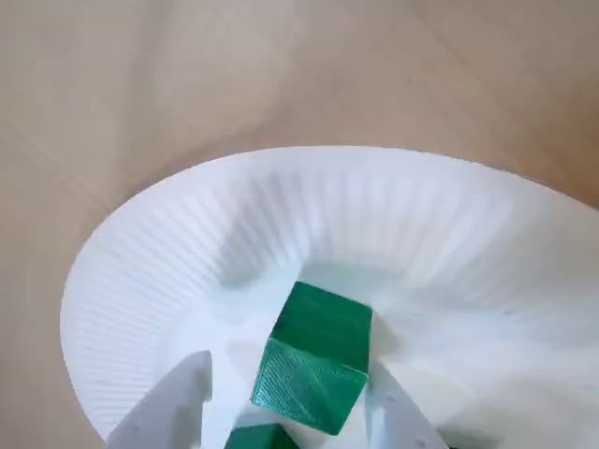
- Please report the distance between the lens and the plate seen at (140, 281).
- 10 cm.
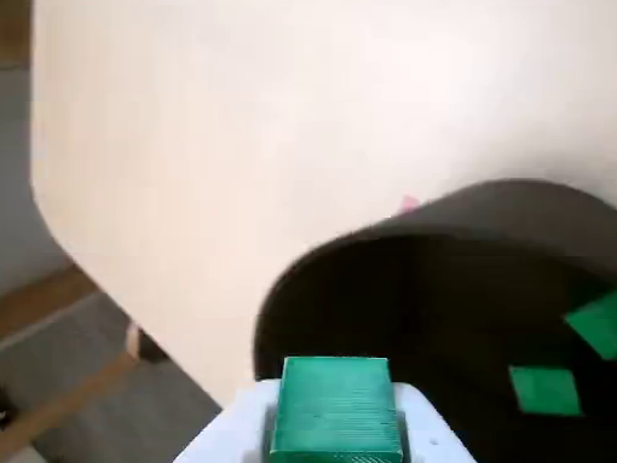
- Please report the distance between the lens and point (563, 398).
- 18 cm.
